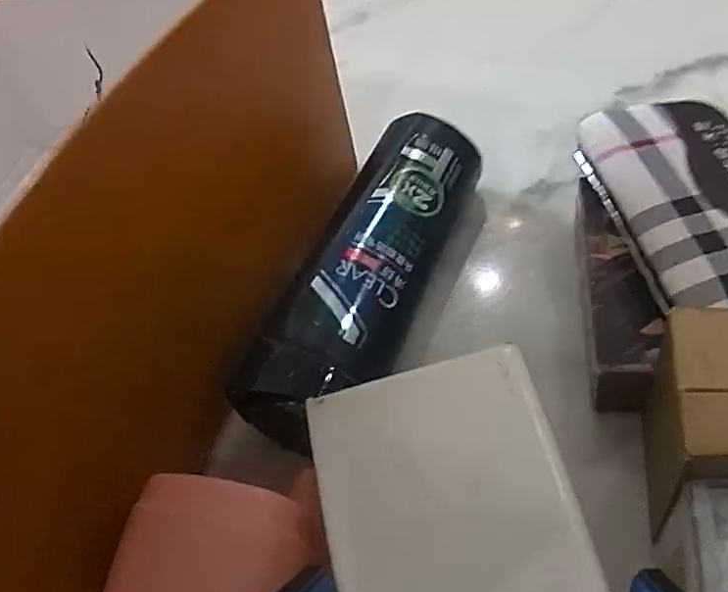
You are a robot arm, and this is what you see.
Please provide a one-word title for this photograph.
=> Clutter
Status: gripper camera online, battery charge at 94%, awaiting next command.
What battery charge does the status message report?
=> 94%
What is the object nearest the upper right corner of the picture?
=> A plaid case
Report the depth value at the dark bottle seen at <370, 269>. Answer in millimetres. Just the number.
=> 236
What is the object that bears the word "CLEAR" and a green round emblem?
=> It is a dark bottle.
